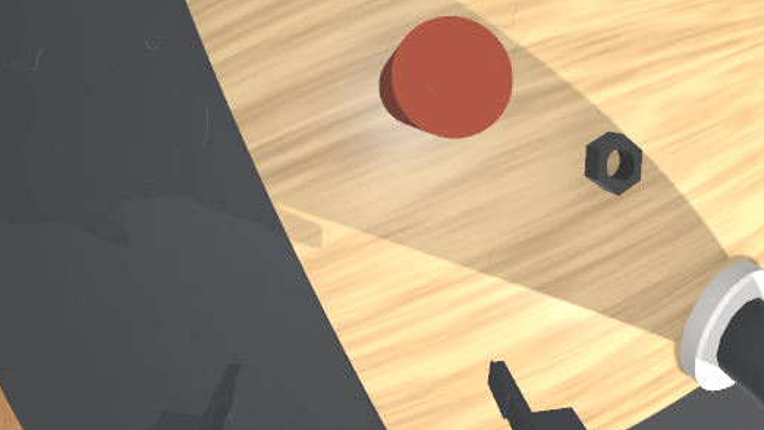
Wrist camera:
In which lateral direction, left or right, does the cylinder sit relative to the gripper? Right
what move, relative to the hand itself, reaches the nut
Use centimeters. Right by 13 cm / up by 6 cm / forward by 7 cm
What is the remaining forward travel for the fingers to reach the spot at pixel (384,426)? Use centimeters. Around 8 cm
Is the spot at pixel (94,94) left or right of the gripper, and by how much? Use centimeters. Left by 13 cm
How far ahead of the fingertips is the spot at pixel (94,94), measured along the gripper's pointing direction? Use centimeters. Around 7 cm
